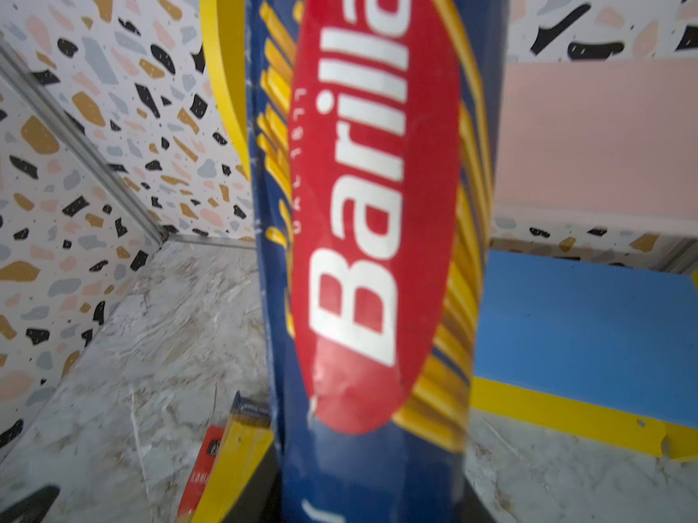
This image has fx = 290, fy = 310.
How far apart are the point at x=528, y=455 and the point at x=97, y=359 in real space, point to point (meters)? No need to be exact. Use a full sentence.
The point at x=97, y=359 lies at a distance from the point at x=528, y=455 of about 0.83 meters.
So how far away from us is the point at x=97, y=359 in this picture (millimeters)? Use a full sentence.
The camera is separated from the point at x=97, y=359 by 635 millimeters.
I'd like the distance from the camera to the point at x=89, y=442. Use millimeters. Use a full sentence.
The point at x=89, y=442 lies at roughly 536 millimeters from the camera.
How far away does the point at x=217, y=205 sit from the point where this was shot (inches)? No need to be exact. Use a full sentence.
The point at x=217, y=205 appears at a camera distance of 29 inches.
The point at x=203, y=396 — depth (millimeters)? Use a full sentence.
Relative to the camera, the point at x=203, y=396 sits at a depth of 555 millimeters.
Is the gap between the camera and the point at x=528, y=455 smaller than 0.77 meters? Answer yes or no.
yes
